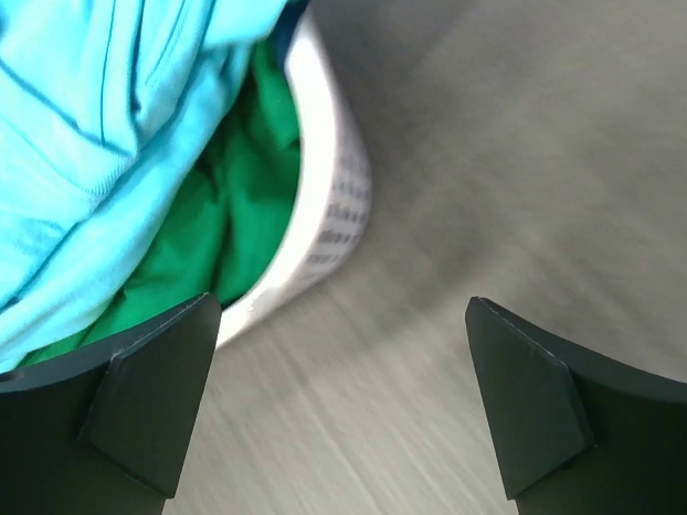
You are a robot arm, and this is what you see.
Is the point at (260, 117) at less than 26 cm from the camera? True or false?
True.
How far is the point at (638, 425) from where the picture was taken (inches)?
Approximately 2.4 in.
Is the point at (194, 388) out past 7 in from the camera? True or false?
False.
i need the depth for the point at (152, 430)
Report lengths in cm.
Its depth is about 10.2 cm.
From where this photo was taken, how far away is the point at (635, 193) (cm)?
About 17.0 cm from the camera.
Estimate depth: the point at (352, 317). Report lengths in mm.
232 mm.
